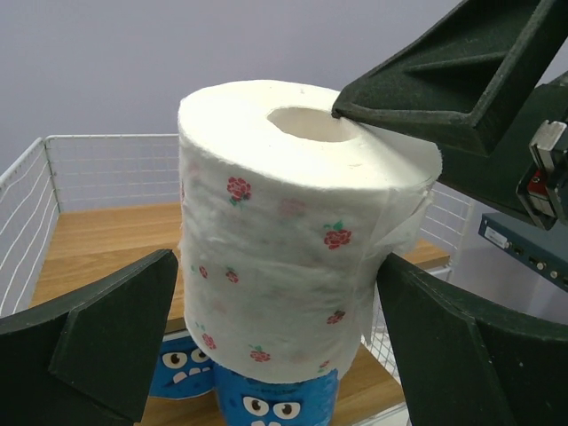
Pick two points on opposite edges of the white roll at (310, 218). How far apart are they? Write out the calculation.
Physical size ≈ 13.9 cm
Opposite edges: (308, 85), (313, 377)
Apparent size = √((313 - 308)² + (377 - 85)²) = 292 px
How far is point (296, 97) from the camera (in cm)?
16.4
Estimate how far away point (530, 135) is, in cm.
16.2
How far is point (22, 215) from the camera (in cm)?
21.9
